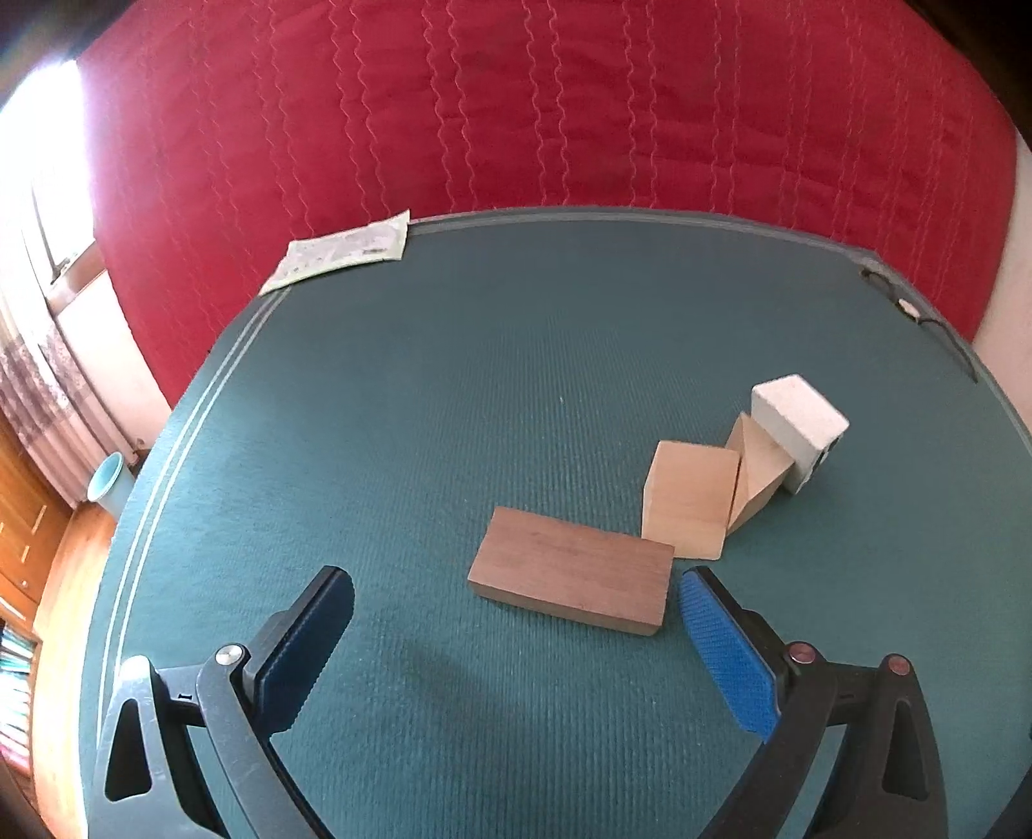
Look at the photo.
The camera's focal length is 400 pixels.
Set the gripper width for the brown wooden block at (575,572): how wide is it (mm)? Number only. 29
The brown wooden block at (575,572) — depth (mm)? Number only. 115
